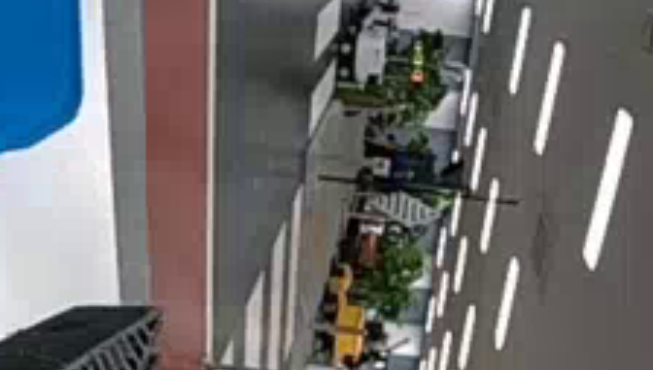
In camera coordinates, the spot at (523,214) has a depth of 7.4 m.
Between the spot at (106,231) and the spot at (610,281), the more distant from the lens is the spot at (610,281).
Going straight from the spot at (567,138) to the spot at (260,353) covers 3.6 m.
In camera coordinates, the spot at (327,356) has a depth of 9.6 m.
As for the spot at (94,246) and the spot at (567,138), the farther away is the spot at (567,138).
